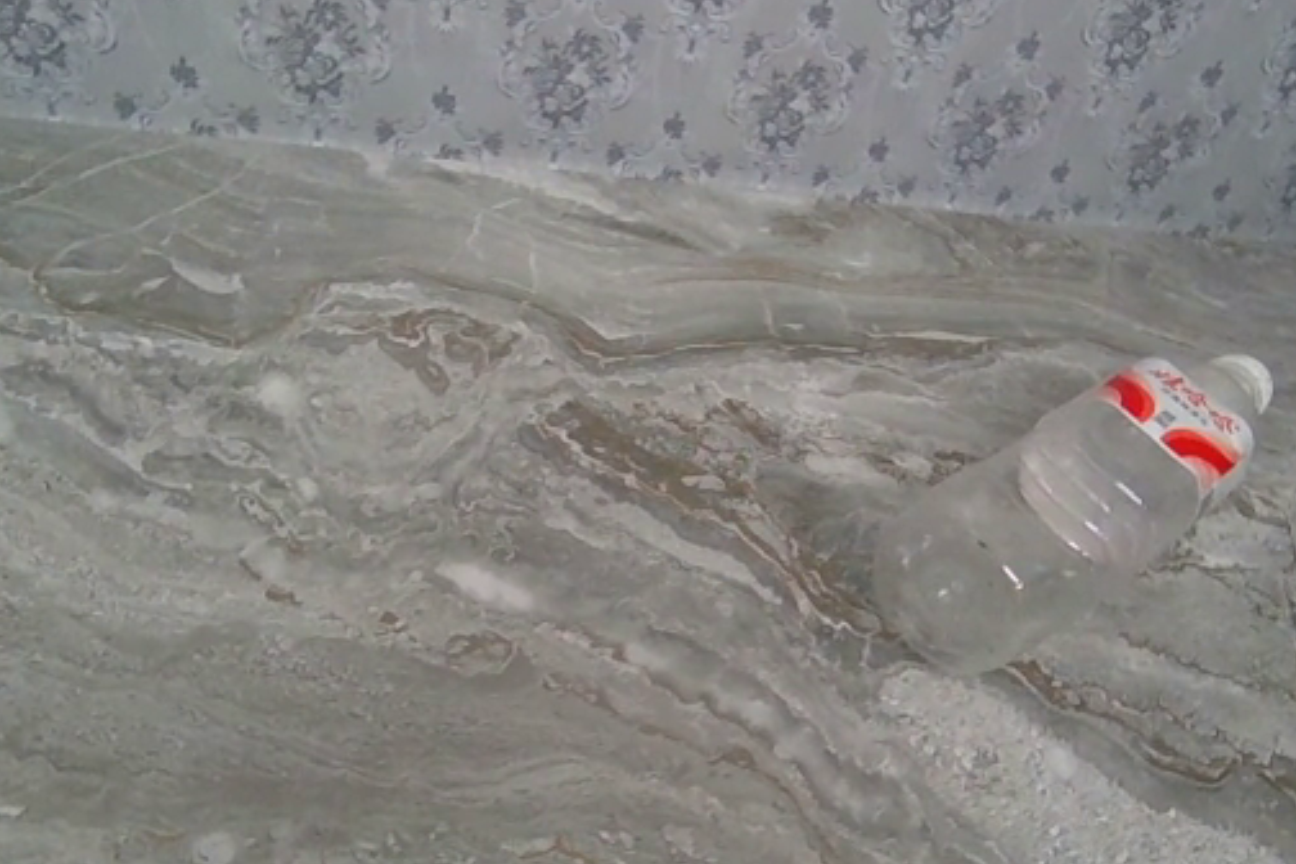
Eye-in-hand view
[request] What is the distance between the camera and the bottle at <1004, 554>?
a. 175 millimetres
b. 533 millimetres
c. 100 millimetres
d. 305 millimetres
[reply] d
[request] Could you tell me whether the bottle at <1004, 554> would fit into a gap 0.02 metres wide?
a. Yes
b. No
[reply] b
